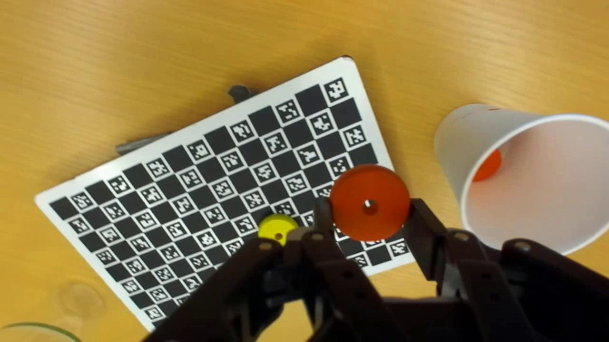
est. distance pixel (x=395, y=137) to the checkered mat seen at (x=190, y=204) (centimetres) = 18.6
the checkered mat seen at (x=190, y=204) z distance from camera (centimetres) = 30.7
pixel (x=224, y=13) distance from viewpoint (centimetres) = 26.3
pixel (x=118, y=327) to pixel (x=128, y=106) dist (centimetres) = 25.5
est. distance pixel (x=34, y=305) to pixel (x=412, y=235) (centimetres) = 42.9
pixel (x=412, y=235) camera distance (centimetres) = 15.9
